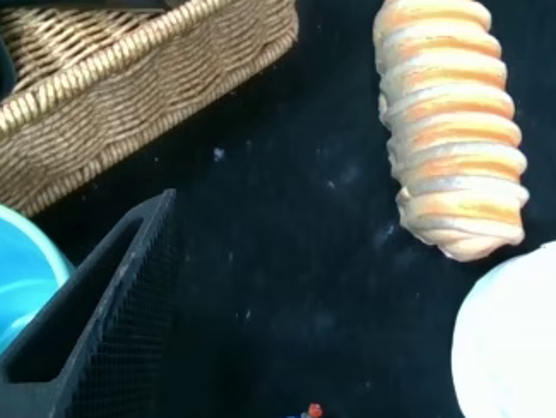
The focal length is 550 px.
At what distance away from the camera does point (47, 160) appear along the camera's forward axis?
0.240 metres

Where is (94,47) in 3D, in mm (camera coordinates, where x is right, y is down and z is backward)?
(-90, -81, -290)

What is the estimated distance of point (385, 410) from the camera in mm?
231

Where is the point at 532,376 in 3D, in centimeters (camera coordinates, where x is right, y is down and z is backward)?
(11.1, 7.3, -22.7)

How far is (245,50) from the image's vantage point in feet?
0.890

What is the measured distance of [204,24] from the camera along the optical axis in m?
0.238

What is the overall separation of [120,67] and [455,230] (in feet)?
0.487

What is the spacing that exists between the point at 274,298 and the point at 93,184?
3.97 inches

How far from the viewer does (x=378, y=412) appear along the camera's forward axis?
9.09 inches

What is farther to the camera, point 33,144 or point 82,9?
point 82,9

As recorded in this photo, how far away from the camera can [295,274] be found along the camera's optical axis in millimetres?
253

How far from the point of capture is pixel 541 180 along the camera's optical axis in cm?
26.8

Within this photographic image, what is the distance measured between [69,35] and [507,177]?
225mm

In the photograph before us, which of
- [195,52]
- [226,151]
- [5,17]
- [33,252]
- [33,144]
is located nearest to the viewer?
[33,252]

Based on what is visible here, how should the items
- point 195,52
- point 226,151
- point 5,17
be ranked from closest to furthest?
point 195,52
point 226,151
point 5,17

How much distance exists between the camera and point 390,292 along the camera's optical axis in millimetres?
249

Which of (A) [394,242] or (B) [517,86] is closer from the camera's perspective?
(A) [394,242]

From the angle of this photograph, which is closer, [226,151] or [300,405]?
[300,405]

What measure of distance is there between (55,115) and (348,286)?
0.139m

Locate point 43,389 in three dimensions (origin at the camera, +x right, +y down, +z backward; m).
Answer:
(-0.031, 0.024, -0.077)

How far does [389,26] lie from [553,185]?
0.115m

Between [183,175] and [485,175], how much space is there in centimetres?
13.9

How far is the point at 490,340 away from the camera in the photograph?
0.233 meters
